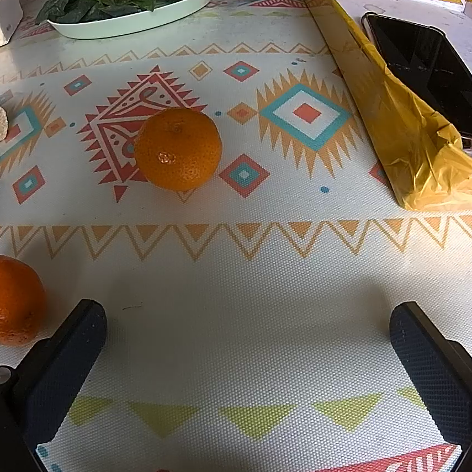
If the gripper always grabs whichever remaining object is closest to the camera, would it grab the orange located at 178,149 earlier than the black phone?
Answer:
Yes.
If the arm adds an item to the left end of the row formed by the orange located at 178,149 and the black phone, which one does it go next to, the orange located at 178,149 or the black phone?
Answer:
The orange.
If a detector's box for the black phone landed squarely on the orange located at 178,149, is the box displaced to the right or left of where it belongs?
Answer:
Left.
Suppose a depth sensor's output is colored so far things are bright and near things are dark. Which of the black phone or the orange located at 178,149 shows up brighter?
Answer:
The black phone.
